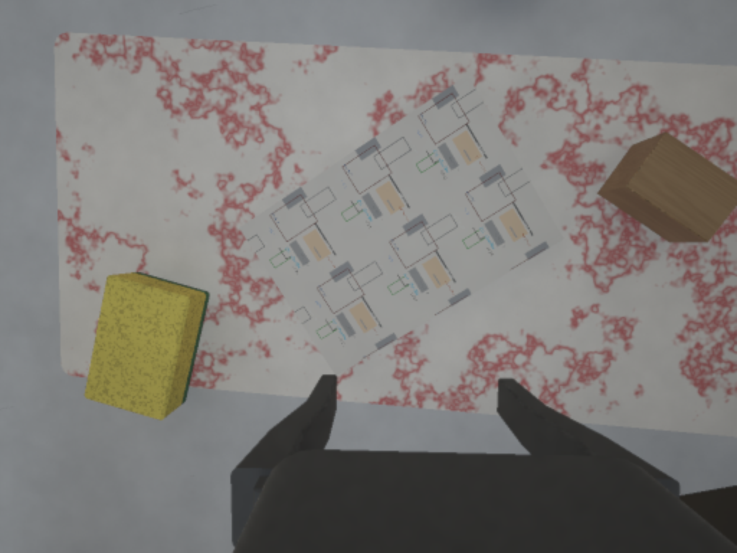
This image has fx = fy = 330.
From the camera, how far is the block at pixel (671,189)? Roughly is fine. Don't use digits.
Two hundred forty-one millimetres
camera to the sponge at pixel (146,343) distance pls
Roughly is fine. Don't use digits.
Two hundred seventy-one millimetres
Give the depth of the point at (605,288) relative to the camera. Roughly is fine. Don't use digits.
Two hundred eighty-three millimetres
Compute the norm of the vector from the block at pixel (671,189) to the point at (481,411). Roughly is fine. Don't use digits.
Two hundred twenty-five millimetres
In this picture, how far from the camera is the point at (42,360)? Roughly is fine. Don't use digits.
Three hundred fourteen millimetres
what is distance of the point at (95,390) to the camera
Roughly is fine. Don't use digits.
Two hundred seventy-seven millimetres
